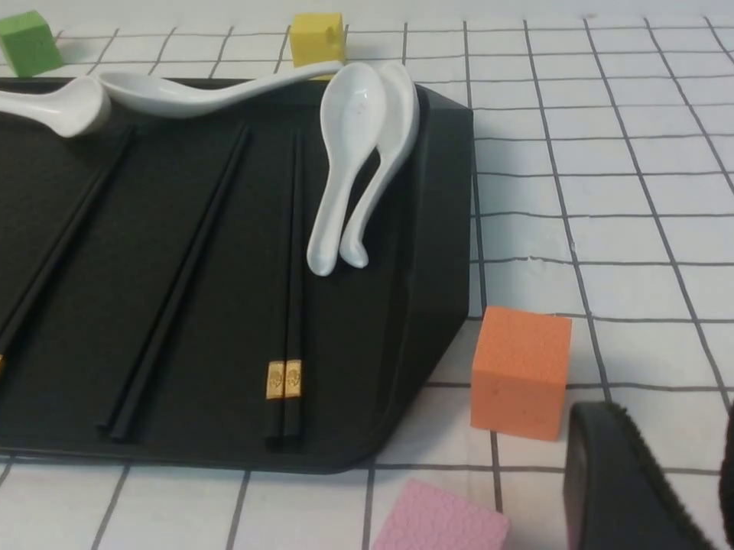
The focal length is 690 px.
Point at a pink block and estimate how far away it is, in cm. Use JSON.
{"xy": [442, 522], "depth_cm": 22.4}
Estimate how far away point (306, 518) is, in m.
0.262
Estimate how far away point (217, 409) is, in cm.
30.2
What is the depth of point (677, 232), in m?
0.374
